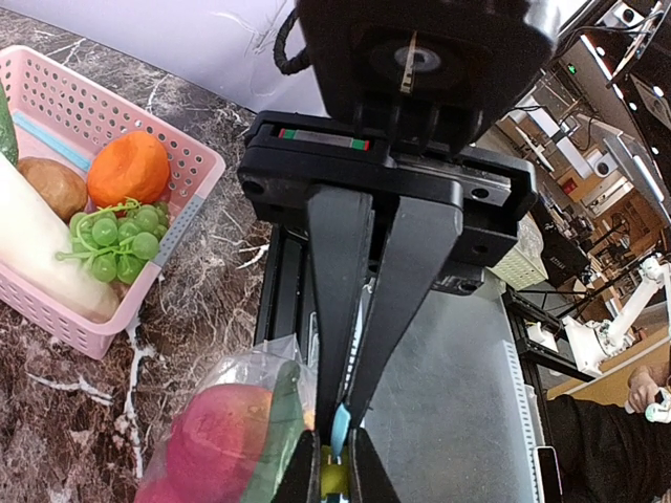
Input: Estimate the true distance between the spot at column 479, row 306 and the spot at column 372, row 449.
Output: 59.2cm.
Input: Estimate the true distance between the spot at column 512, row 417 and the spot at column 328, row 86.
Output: 58.6cm.
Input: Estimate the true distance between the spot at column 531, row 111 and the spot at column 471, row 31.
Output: 68.4cm.
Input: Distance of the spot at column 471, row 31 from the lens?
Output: 3.8cm.
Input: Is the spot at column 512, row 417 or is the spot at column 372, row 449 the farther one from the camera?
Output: The spot at column 512, row 417.
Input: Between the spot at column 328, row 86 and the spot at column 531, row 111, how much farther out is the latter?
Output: 50.4cm.
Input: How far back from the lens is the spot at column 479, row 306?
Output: 60.4cm.
